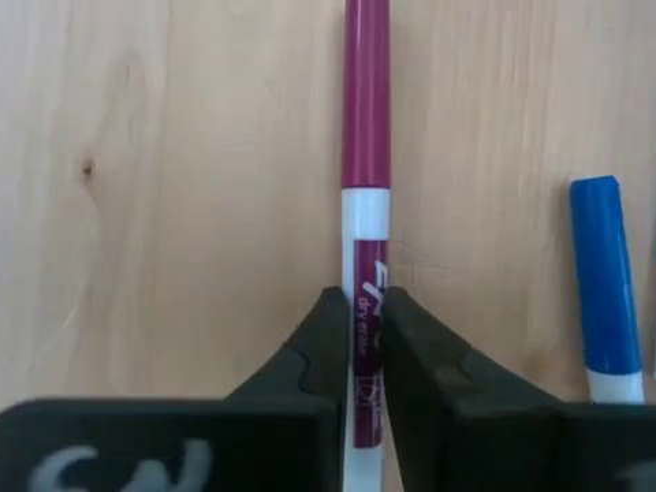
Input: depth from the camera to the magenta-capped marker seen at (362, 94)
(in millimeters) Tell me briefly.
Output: Looks like 97 millimeters.
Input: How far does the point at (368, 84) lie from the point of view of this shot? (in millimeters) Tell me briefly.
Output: Looks like 97 millimeters.
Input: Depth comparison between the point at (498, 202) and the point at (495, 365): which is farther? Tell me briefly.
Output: The point at (498, 202) is further away.
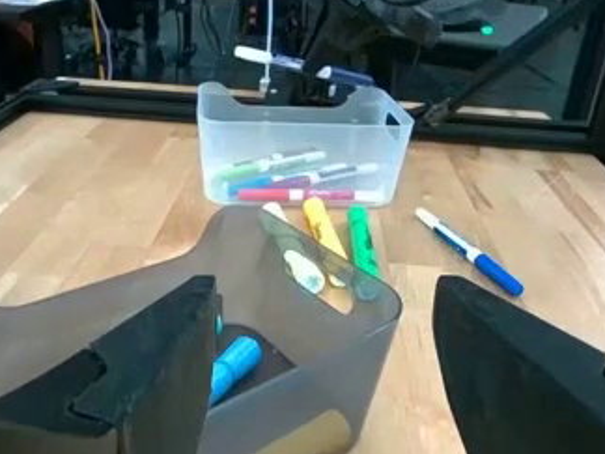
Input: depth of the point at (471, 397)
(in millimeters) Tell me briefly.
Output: Looks like 90 millimeters.
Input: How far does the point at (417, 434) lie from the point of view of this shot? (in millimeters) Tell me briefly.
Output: Looks like 326 millimeters.
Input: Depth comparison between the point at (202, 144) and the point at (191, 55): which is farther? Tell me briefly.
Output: The point at (191, 55) is further away.
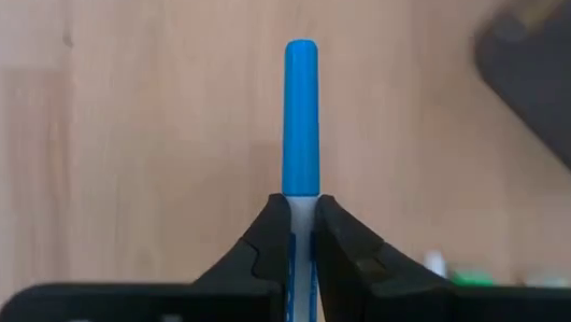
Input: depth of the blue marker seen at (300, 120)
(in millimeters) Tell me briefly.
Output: Looks like 106 millimeters.
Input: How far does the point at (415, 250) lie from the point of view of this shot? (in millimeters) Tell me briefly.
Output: Looks like 192 millimeters.
